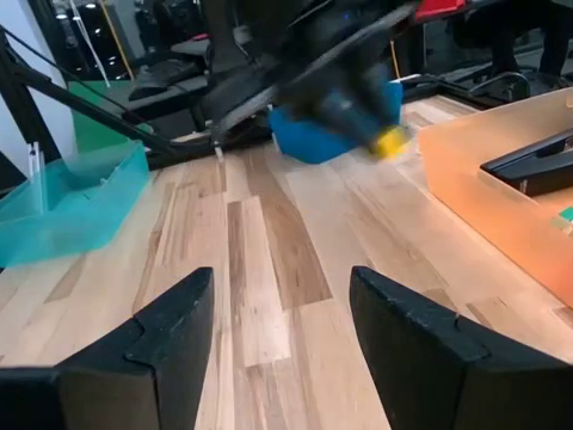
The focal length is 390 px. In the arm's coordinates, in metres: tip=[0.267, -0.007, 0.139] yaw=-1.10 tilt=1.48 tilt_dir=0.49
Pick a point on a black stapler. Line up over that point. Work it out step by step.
Black stapler: pixel (553, 161)
Spot straight below the gripper: below the picture
Gap right in the picture ≈ 0.256 m
Gap up in the picture ≈ 0.261 m
Picture right, in the arm's axes = (cos(yaw), sin(yaw)) = (cos(-1.10), sin(-1.10)) = (0.454, -0.891)
Picture up, in the arm's axes = (-sin(yaw), cos(yaw)) = (0.891, 0.454)
Move = gap right · picture right + gap up · picture up = 0.256 · (0.454, -0.891) + 0.261 · (0.891, 0.454) = (0.349, -0.110) m
Goal = tip + move = (0.267, -0.007) + (0.349, -0.110) = (0.616, -0.117) m
Length of the move = √(0.349² + (-0.110)²) = 0.366 m
Lined up already (within 0.02 m)? 0.366 ≥ 0.02, so no
